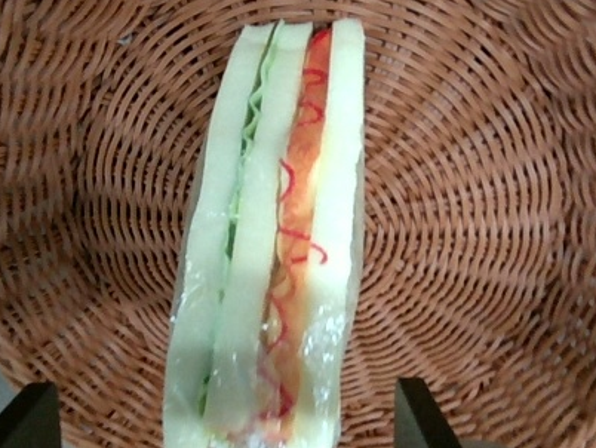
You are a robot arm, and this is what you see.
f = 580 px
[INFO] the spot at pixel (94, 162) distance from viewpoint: 25 cm
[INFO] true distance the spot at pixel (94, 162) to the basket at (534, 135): 19 cm
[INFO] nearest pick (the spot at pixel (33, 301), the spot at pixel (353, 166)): The spot at pixel (353, 166)
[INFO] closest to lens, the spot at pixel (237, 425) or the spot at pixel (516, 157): The spot at pixel (237, 425)
